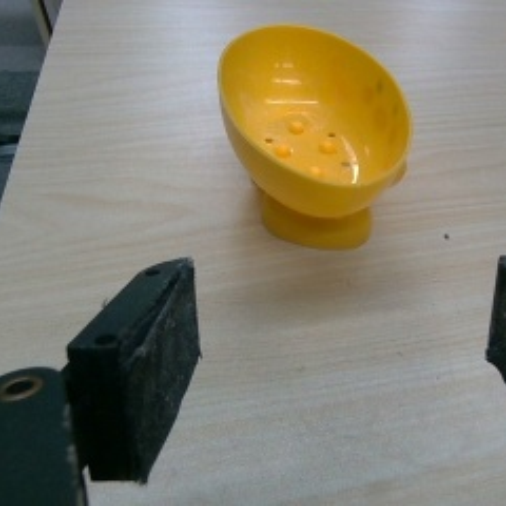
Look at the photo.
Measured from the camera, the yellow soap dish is 21.9 cm away.
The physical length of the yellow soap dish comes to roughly 10.1 cm.
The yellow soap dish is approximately 7.1 cm in width.
